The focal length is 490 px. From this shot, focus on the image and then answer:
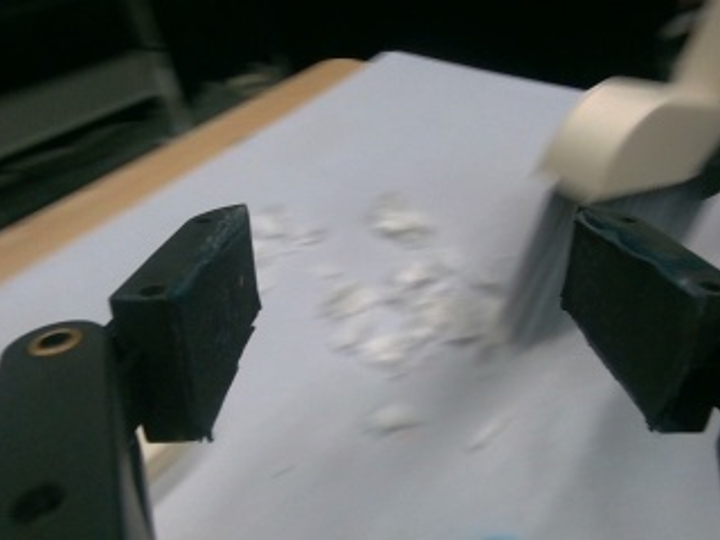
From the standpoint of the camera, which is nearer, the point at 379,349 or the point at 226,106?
the point at 379,349

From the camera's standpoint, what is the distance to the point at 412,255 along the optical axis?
1.174 feet

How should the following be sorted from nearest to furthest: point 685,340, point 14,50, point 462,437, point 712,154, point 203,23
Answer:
point 685,340 → point 712,154 → point 462,437 → point 14,50 → point 203,23

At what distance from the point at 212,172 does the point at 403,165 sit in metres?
0.180

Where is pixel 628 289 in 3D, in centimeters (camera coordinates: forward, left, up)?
(8.3, -4.7, -0.3)

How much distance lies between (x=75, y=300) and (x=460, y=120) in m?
0.386

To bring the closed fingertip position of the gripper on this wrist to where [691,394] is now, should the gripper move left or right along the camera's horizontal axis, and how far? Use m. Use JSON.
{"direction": "right", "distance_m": 0.042}

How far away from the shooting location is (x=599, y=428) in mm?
248

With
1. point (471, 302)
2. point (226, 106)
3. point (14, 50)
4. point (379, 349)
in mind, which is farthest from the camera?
point (226, 106)

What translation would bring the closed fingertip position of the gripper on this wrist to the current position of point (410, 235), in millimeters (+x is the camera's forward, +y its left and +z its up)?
(268, -29, 22)

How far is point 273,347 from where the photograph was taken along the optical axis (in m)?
0.307

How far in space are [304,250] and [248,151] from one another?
171 mm

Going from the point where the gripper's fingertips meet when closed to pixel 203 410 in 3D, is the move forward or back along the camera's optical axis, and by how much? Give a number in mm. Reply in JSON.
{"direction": "back", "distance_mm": 26}

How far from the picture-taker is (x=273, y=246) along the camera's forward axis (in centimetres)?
38.0

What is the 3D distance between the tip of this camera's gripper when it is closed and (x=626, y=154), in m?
0.111

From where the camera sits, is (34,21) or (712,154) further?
(34,21)

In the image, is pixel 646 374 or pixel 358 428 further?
pixel 358 428

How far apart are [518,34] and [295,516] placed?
122.2 cm

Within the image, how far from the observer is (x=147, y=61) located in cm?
173.2

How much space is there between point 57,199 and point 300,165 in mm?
1677

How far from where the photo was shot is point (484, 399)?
26.6 cm

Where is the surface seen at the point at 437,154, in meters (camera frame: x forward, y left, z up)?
(0.462, -0.075, 0.110)

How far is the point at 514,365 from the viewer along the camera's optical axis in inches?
11.06

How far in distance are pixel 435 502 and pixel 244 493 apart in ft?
0.305

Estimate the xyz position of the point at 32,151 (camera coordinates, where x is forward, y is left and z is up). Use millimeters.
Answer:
(1561, 1014, 367)

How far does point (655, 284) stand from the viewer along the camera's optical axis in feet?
0.249

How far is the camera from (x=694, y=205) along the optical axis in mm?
212
